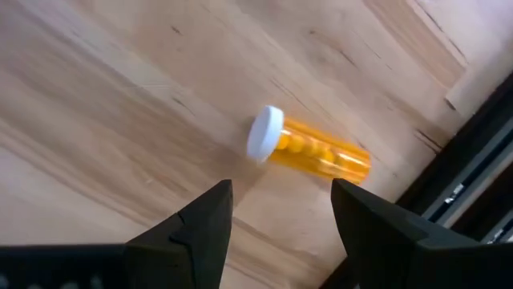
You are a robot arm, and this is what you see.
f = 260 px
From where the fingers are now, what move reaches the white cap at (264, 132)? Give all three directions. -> 0.009m left; 0.020m up; 0.017m forward
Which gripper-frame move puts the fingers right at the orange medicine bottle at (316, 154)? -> 0.017m right; 0.004m up; 0.027m forward
